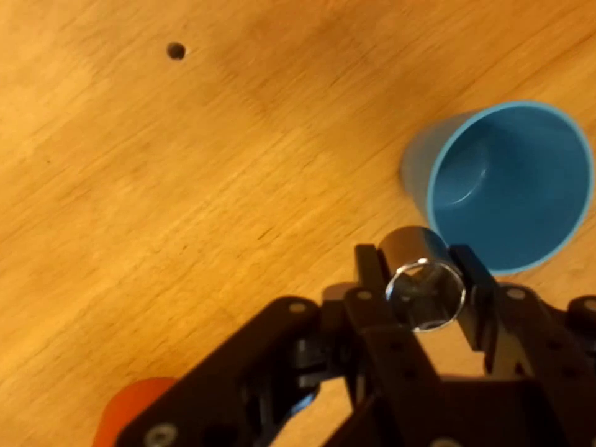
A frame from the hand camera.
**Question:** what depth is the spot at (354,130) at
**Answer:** 10.5 inches

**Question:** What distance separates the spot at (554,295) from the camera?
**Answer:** 11.9 inches

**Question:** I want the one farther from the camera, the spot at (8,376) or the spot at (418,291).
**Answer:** The spot at (8,376)

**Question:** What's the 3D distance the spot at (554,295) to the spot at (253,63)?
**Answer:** 9.8 inches

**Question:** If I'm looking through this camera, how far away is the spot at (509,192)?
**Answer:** 9.6 inches

